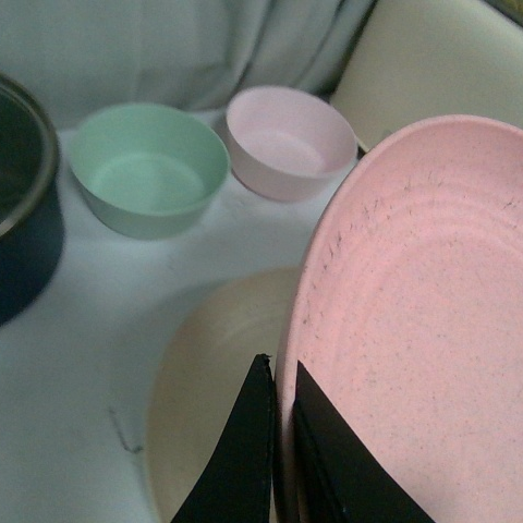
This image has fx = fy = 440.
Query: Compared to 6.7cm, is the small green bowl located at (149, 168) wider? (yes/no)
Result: Yes.
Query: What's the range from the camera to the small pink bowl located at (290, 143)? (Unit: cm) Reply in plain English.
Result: About 43.6cm from the camera.
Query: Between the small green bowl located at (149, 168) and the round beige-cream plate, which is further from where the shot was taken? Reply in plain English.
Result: I'd go with the small green bowl.
